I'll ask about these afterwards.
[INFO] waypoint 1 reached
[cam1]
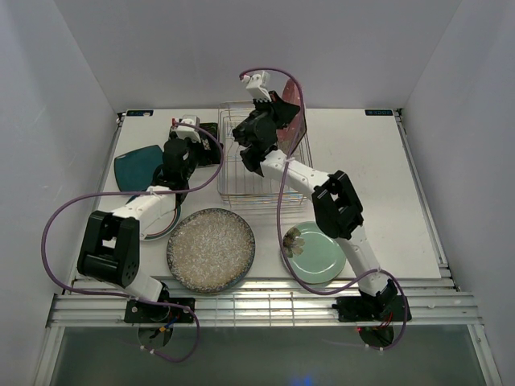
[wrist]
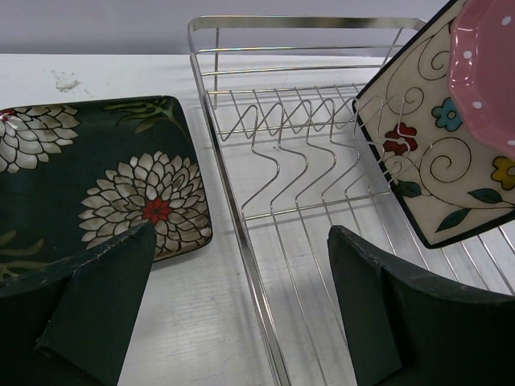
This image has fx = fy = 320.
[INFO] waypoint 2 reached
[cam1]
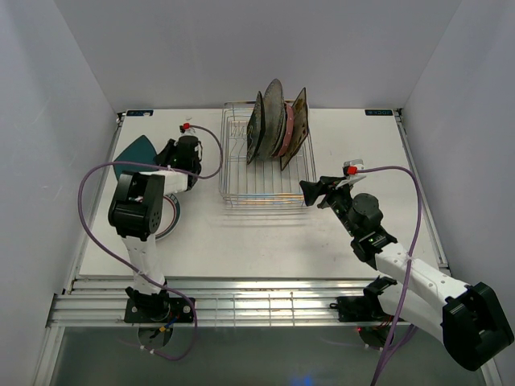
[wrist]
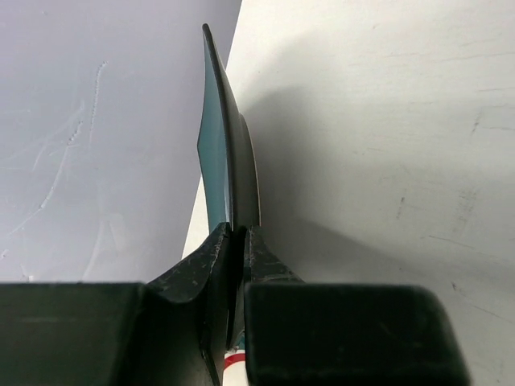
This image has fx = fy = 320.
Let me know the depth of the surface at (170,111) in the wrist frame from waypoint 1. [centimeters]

36.5 cm.

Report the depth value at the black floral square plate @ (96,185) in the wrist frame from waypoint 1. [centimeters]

32.1 cm.

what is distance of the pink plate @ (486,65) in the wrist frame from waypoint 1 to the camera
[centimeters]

26.3 cm.

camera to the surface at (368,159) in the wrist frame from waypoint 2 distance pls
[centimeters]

19.3 cm.

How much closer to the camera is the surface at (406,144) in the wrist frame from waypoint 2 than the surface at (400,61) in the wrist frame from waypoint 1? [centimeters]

18.6 cm.

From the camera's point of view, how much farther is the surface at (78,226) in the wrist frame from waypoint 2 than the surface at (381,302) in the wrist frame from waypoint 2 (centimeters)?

31.5 cm.

